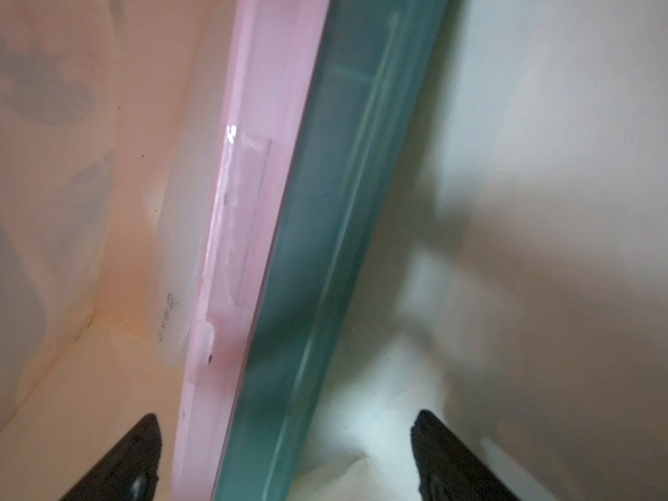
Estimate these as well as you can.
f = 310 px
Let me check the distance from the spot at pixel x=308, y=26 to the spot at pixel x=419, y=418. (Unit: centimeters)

10.4 cm

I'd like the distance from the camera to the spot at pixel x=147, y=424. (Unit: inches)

3.2 in

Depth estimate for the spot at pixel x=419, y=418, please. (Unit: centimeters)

10.0 cm

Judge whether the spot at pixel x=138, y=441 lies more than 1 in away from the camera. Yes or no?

yes

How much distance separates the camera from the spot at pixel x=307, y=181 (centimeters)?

7.9 cm

